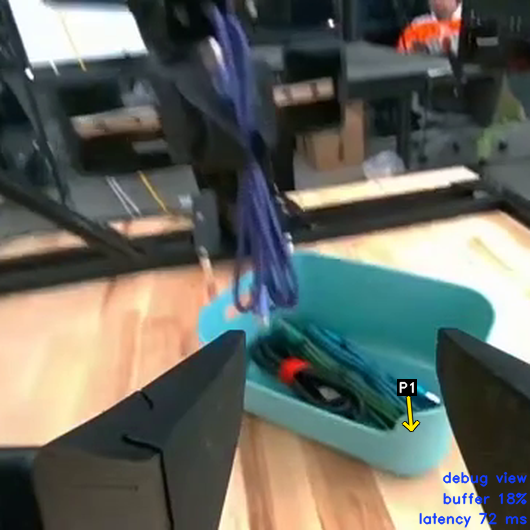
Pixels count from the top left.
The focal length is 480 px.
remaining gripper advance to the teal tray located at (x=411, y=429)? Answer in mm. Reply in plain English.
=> That'd be 134 mm.
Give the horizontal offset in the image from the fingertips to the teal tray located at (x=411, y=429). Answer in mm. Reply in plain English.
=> Best guess: 53 mm right.
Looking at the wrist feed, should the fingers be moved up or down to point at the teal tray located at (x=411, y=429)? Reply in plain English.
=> Down.
